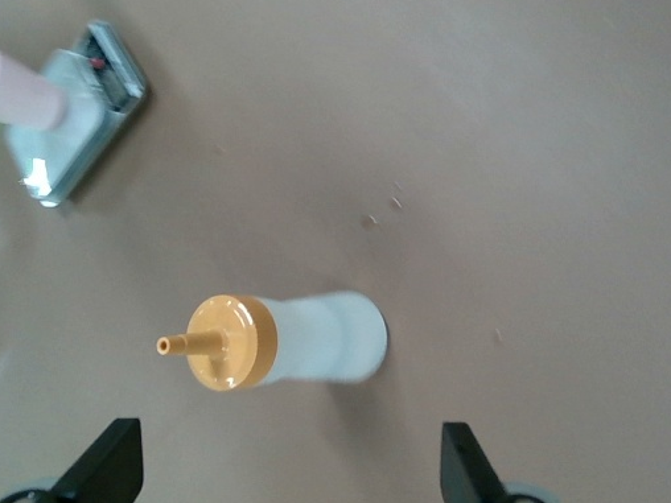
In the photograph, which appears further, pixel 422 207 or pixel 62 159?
pixel 62 159

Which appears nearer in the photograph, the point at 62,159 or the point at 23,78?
the point at 23,78

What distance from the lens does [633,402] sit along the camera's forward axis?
31.8 centimetres

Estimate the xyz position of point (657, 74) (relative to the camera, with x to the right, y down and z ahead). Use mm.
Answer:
(211, -116, 334)

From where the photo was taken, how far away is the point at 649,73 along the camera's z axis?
0.336 m

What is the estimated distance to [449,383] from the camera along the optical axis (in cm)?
37.5

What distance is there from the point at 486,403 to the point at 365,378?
9.5cm

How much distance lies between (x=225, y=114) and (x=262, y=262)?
0.165 metres

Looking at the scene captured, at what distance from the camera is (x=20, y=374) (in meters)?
0.640

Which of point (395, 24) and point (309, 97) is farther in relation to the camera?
point (309, 97)

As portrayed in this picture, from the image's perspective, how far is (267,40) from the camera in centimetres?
50.6

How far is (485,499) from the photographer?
0.113 metres

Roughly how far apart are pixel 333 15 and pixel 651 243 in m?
0.329

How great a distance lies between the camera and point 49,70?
0.640m

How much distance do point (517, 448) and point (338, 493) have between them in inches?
5.77

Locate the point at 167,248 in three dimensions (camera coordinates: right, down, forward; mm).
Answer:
(-178, -3, 537)

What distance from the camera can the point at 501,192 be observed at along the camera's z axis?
1.226ft

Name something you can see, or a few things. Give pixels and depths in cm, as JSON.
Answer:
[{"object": "bottle", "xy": [293, 338], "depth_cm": 30.1}, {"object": "cup", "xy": [1, 87], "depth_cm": 53.6}, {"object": "scale", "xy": [102, 106], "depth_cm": 57.2}]
